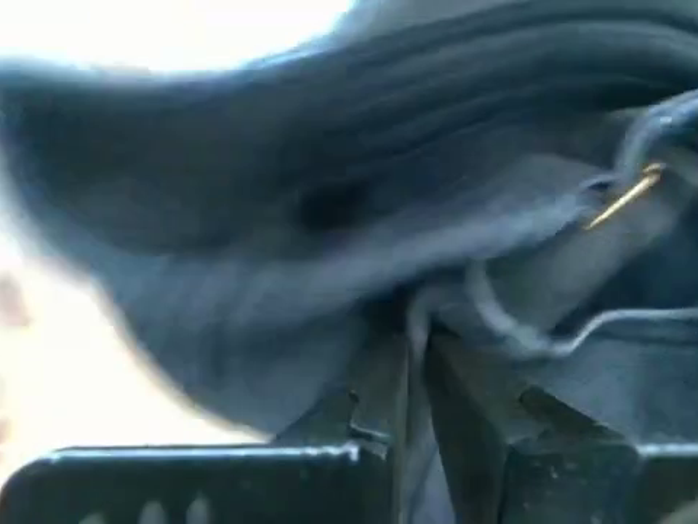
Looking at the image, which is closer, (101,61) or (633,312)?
(633,312)

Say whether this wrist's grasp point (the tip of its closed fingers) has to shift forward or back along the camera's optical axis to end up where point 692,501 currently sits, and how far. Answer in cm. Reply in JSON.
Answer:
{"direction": "back", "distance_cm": 7.4}

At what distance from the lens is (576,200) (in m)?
0.115

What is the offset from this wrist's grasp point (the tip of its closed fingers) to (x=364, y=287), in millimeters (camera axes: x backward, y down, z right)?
(-18, -12, -13)

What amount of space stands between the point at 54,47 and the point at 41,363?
12.9cm

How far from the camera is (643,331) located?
4.53 inches

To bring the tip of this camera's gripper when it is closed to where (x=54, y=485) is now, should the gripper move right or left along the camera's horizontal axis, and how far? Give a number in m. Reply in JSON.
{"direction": "left", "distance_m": 0.039}

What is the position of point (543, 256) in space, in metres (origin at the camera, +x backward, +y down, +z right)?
(-0.119, -0.001, 0.050)

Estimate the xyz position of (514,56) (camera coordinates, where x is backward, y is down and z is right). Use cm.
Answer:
(-11.2, -5.0, 4.0)

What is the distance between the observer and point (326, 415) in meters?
0.065

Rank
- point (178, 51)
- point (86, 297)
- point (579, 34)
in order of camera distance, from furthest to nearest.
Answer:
point (86, 297) > point (178, 51) > point (579, 34)

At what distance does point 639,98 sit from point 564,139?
0.062ft

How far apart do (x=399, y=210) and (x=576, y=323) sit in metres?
0.056

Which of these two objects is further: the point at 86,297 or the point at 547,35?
the point at 86,297

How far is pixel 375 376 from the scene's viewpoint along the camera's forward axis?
7.7cm

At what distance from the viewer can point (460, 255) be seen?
12.1 centimetres

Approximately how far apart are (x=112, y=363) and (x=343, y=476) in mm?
180

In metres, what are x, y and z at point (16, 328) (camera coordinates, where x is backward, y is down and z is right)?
(-0.213, 0.029, -0.144)

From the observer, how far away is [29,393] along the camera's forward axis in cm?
21.2

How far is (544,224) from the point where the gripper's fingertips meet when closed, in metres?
0.043

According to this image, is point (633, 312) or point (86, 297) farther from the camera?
point (86, 297)

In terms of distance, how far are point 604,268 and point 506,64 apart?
5.7 cm

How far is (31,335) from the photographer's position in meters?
0.209

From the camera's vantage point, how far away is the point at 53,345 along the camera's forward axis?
203 mm

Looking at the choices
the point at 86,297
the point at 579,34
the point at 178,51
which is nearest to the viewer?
the point at 579,34

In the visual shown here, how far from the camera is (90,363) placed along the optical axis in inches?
7.62

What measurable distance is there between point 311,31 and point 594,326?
0.114m
